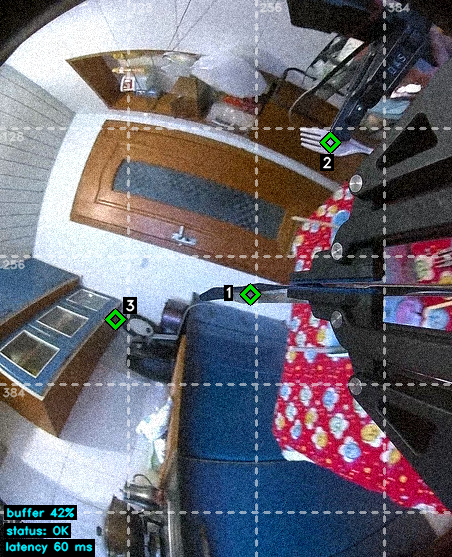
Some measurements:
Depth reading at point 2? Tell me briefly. In camera coordinates, point 2 has a depth of 15.3 cm.
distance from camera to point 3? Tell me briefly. The camera sees point 3 at a depth of 141.5 cm.
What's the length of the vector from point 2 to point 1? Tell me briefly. The real-world distance between point 2 and point 1 is approximately 15.6 cm.
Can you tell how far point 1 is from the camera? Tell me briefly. The distance from the camera to point 1 is 14.0 cm.
